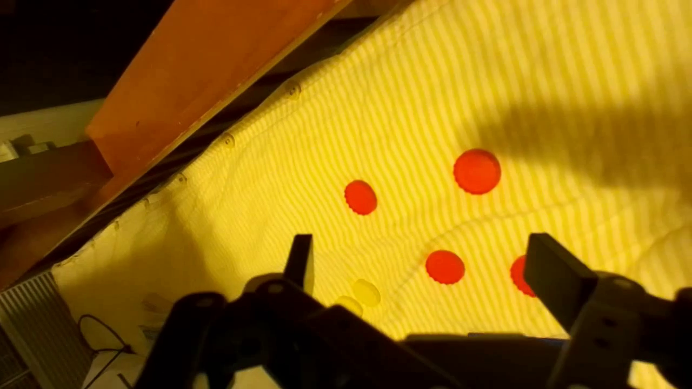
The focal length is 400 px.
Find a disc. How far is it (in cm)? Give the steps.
Location: (445, 267)
Edges: (426, 258), (463, 276)
Apparent span = √((463 − 426)² + (276 − 258)²) = 41 px
Actual span ≈ 3.2 cm
Distance from the camera = focal length × actual span / apparent span = 400 × 3.2 / 41 = 31.2 cm
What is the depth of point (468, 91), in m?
0.260
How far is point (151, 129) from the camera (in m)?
0.331
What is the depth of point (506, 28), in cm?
23.4
